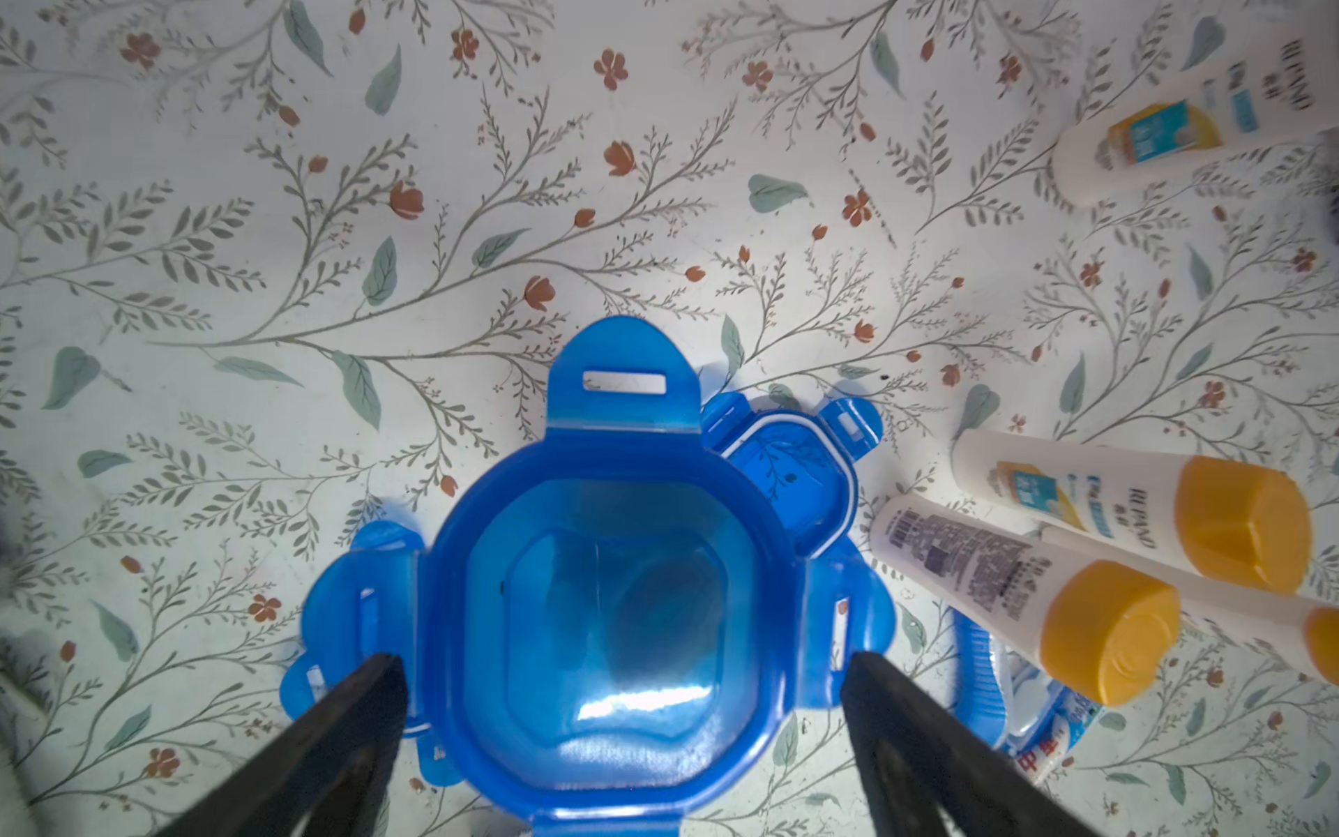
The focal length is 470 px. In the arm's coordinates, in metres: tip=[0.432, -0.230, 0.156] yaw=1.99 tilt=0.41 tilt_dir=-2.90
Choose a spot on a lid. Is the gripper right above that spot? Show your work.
Lid: pixel (1113, 617)
Going straight down, the gripper lands at: (634, 655)
Gap right in the image ≈ 0.152 m
Gap up in the image ≈ -0.013 m (measured in the arm's xy plane; from this camera angle, the point appears above the landing spot)
Image right, in the arm's axes = (cos(yaw), sin(yaw)) = (cos(1.99), sin(1.99)) = (-0.407, 0.913)
Image up, in the arm's axes = (-sin(yaw), cos(yaw)) = (-0.913, -0.407)
Move = gap right × image right + gap up × image up = 0.152 × (-0.407, 0.913) + (-0.013) × (-0.913, -0.407) = (-0.050, 0.144) m
Goal = tip + move = (0.432, -0.230) + (-0.050, 0.144) = (0.382, -0.086) m
Distance to move = √((-0.050)² + 0.144²) = 0.152 m
Lined up (within 0.02 m)? 0.152 ≥ 0.02, so no
